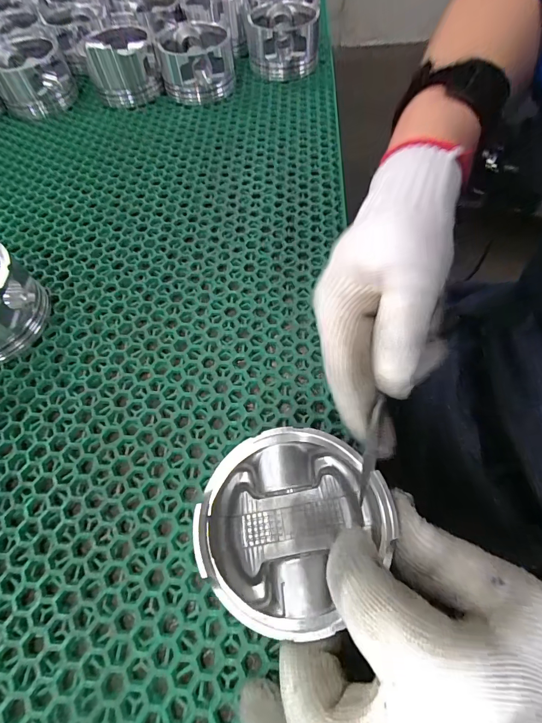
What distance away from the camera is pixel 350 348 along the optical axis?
163 mm

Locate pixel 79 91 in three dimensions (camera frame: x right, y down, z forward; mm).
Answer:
(-215, -304, 394)

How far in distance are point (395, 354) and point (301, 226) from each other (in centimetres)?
16.9

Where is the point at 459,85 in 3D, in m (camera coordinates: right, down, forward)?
(0.107, -0.156, 0.198)

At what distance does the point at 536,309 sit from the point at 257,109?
0.328m

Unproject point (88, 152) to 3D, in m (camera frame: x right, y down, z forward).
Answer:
(-0.179, -0.204, 0.342)

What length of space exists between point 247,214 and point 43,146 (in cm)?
23.3

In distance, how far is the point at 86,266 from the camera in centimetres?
27.5

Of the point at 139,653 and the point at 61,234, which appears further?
the point at 61,234

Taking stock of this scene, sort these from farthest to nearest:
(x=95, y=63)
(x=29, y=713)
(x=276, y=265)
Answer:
(x=95, y=63), (x=276, y=265), (x=29, y=713)

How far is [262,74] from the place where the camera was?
381 mm

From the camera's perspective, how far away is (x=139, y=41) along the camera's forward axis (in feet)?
1.156

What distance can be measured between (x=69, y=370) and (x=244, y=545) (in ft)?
0.526

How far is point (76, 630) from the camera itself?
0.167 meters

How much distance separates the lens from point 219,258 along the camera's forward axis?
276mm

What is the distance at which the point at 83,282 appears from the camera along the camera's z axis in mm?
268

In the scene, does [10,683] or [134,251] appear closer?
[10,683]

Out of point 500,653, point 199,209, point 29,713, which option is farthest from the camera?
point 199,209

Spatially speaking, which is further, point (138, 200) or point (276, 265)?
point (138, 200)

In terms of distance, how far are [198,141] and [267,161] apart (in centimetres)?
7.8

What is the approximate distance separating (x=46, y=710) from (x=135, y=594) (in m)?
0.053

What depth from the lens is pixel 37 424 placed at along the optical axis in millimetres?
217

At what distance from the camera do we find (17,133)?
0.364 metres
